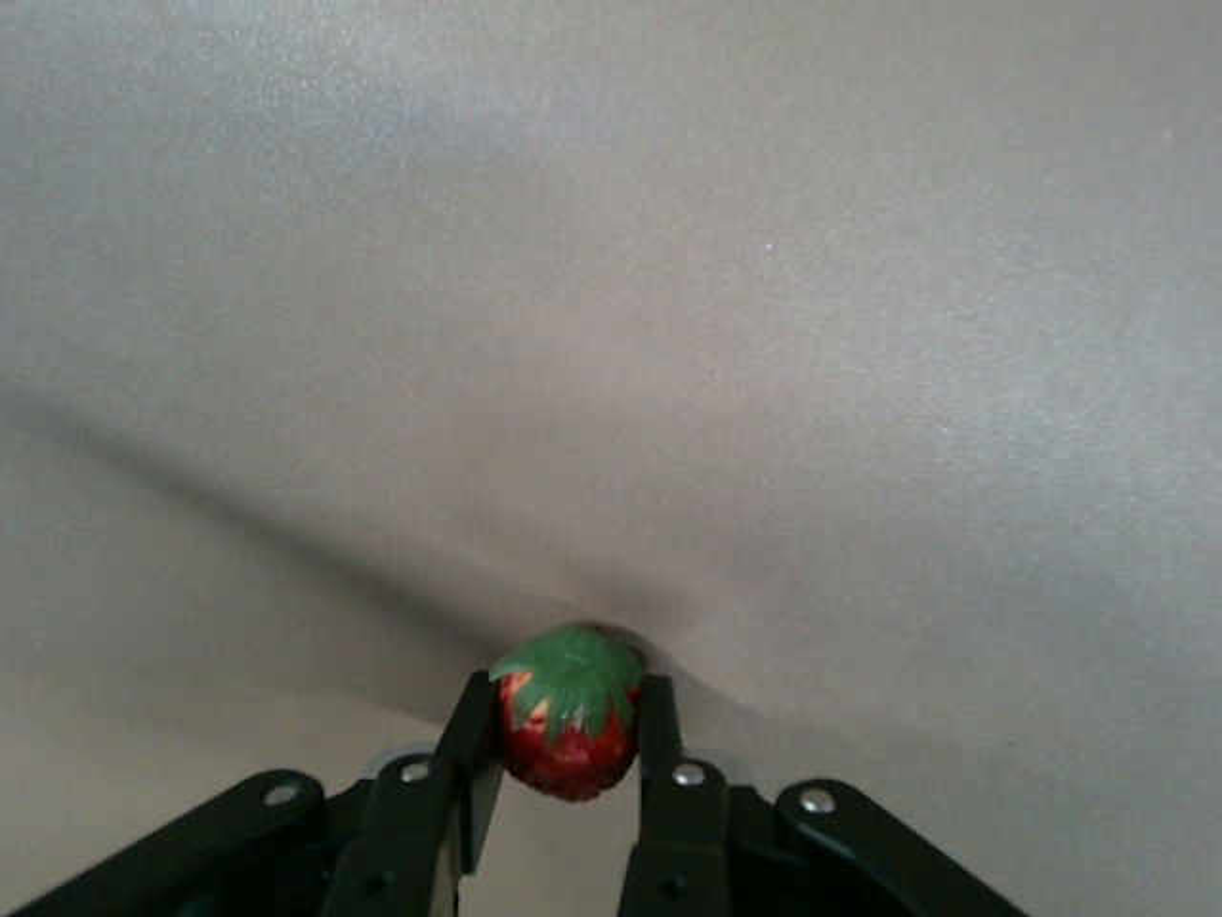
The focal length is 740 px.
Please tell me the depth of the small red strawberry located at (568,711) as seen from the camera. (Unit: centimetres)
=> Roughly 14.0 centimetres from the viewpoint.
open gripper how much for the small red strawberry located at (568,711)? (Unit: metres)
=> roughly 0.027 metres
